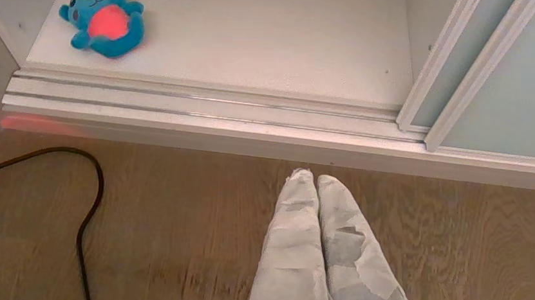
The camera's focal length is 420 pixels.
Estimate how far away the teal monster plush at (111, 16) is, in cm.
81.1
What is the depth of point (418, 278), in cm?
74.6
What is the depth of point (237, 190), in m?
0.794
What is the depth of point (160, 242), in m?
0.739
